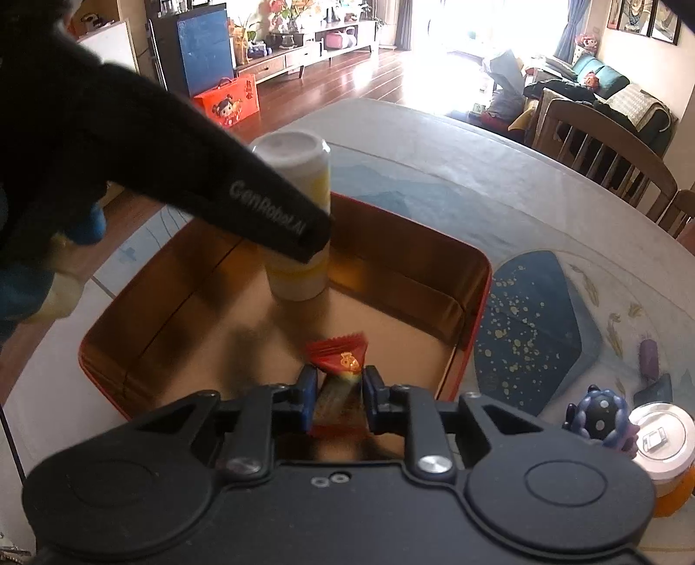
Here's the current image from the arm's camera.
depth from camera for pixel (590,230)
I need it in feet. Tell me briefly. 1.0ft.
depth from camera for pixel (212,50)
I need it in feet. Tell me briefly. 5.0ft.
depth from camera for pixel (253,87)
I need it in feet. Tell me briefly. 6.2ft.
